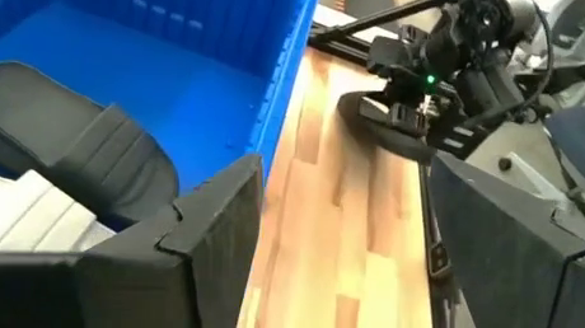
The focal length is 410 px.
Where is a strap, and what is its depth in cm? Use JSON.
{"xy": [99, 169], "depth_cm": 40.5}
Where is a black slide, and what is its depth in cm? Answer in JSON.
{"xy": [31, 126], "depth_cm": 41.1}
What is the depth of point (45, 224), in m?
0.347
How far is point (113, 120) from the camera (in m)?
0.438
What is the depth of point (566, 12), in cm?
247.1
